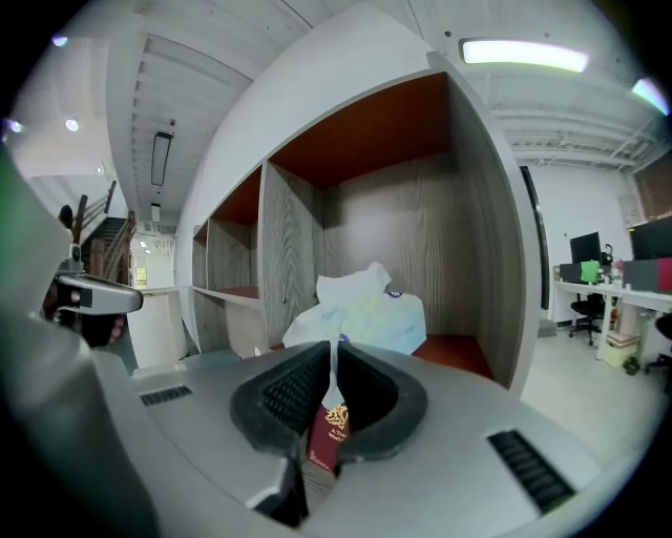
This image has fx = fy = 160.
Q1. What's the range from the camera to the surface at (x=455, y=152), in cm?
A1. Roughly 15.4 cm.

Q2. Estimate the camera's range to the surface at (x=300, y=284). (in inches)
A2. About 9.5 in from the camera.

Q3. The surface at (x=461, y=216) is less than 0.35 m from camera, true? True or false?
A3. True.

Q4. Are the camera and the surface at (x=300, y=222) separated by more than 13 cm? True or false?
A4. True.

